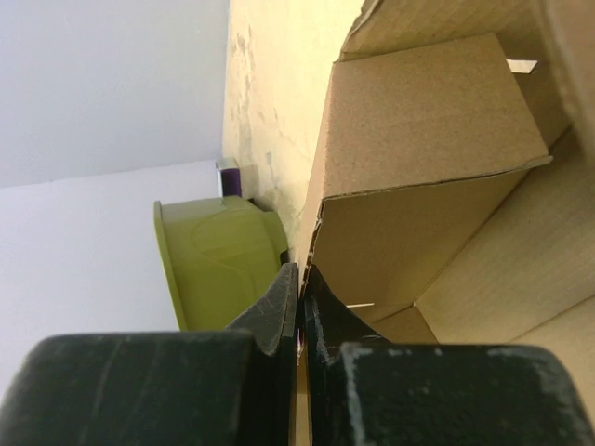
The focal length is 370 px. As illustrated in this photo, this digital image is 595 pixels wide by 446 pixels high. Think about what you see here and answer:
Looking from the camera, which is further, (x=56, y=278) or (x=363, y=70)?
(x=56, y=278)

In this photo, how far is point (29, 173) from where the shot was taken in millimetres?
750

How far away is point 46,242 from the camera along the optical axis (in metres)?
0.76

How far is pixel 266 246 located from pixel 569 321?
395mm

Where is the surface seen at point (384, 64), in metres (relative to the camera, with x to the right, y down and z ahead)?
(0.021, -0.044, 0.098)

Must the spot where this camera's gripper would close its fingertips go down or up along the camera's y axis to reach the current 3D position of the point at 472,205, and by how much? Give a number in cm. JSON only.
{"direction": "up", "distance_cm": 2.8}

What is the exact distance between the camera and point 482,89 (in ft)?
0.29

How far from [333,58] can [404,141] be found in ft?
0.77

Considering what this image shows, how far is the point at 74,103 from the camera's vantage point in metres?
0.62

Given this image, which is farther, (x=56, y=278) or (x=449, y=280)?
(x=56, y=278)

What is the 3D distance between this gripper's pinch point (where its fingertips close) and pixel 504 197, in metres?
0.09

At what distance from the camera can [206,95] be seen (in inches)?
28.13

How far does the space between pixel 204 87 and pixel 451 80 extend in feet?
2.25

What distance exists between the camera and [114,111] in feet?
2.21

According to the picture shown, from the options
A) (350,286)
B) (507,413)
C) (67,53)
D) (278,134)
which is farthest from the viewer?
(67,53)

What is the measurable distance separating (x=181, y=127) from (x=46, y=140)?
9.85 inches

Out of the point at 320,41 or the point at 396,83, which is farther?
the point at 320,41

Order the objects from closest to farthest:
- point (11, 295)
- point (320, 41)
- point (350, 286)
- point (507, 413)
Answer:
point (507, 413), point (350, 286), point (320, 41), point (11, 295)

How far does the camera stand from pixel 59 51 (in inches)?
20.92

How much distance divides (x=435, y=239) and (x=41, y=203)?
2.897ft

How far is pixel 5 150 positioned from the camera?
2.205ft

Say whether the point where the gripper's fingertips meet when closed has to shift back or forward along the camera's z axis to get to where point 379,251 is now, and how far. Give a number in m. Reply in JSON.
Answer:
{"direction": "forward", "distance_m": 0.023}

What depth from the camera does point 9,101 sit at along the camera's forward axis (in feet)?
1.90

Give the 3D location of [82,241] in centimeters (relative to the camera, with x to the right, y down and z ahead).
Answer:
(-47.9, 2.7, 77.9)

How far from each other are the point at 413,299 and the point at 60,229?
2.638 feet

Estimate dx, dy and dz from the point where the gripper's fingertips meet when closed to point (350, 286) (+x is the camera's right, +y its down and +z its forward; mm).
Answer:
(26, 14, 51)

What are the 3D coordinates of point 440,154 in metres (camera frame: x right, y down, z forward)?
(0.031, -0.017, 0.083)
